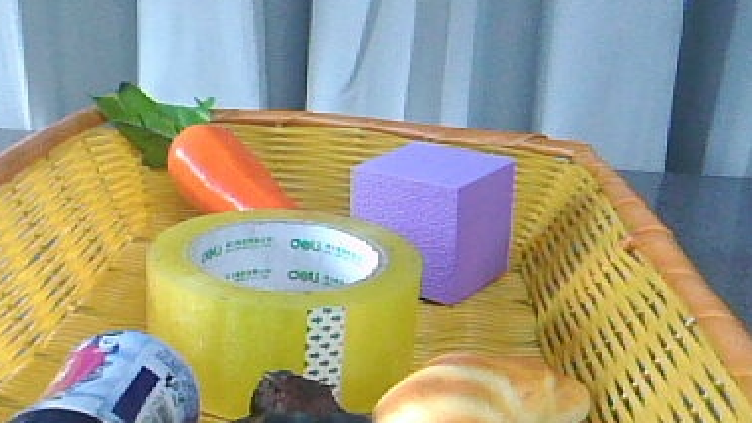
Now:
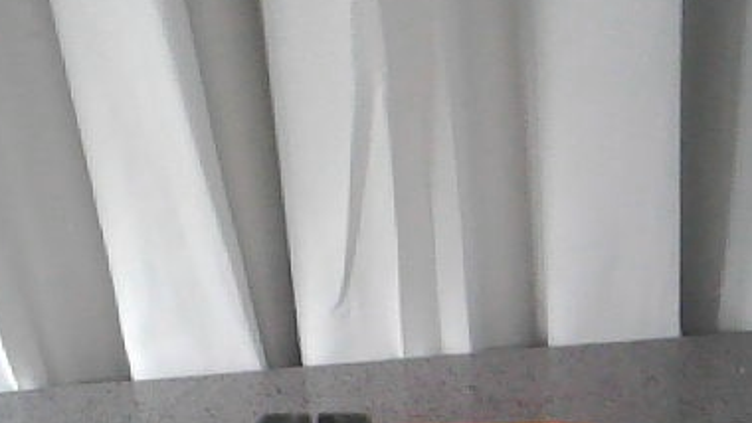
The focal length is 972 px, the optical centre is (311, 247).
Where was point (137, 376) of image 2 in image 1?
hidden
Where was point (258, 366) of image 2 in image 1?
hidden
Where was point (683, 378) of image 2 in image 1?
[663, 191]
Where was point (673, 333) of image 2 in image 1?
[658, 167]
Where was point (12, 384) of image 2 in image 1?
[26, 119]
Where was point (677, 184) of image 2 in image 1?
[683, 6]
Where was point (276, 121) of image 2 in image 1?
out of view
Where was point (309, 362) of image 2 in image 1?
hidden
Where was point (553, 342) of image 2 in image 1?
hidden
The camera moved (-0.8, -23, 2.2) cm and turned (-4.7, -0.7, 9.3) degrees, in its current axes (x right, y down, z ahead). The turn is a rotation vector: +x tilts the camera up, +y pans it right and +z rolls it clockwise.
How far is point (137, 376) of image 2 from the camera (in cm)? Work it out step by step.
In image 1: hidden, so can't triangulate
Depth ≈ 75.3 cm
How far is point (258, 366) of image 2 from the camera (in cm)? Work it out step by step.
In image 1: hidden, so can't triangulate
Depth ≈ 74.1 cm
